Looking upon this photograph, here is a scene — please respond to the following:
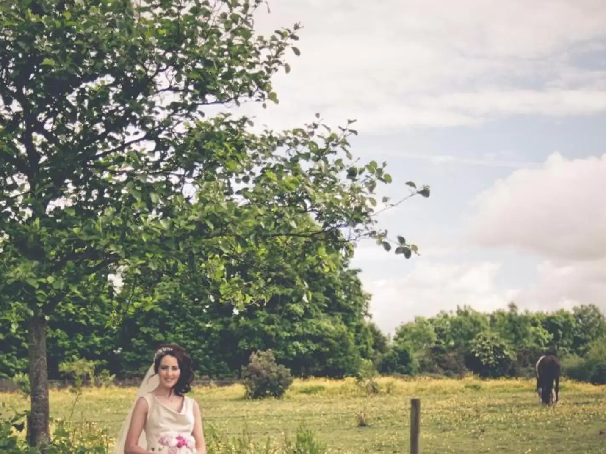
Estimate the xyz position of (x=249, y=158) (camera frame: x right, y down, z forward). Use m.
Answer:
(-0.64, -0.80, 10.98)

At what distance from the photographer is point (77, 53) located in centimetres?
986

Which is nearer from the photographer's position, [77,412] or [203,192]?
[203,192]

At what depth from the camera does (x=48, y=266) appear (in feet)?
30.5

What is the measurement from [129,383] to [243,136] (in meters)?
65.3

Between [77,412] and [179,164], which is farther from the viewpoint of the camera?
[77,412]

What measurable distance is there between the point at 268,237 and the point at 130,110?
6.87 feet

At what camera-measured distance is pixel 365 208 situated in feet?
34.3

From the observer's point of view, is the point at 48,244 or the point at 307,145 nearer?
the point at 48,244

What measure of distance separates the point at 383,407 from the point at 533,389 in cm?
1416

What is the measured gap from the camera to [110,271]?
1056 centimetres

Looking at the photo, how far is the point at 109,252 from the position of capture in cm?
1005

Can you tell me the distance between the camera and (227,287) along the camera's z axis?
11.0 meters

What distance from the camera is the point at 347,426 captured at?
34255 millimetres

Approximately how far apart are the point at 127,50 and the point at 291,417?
30.8 metres

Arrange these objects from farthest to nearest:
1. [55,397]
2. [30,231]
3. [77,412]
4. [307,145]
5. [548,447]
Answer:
[55,397] > [77,412] > [548,447] > [307,145] > [30,231]

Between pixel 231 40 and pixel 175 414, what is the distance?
14.3 feet

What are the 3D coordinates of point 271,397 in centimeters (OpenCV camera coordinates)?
(-186, 993, 5338)

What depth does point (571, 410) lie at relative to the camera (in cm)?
3703

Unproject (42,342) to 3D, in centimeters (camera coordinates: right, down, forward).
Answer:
(-303, 134, 1051)

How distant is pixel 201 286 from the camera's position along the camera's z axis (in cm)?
1078

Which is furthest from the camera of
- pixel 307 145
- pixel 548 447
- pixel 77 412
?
pixel 77 412

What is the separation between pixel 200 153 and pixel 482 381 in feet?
176
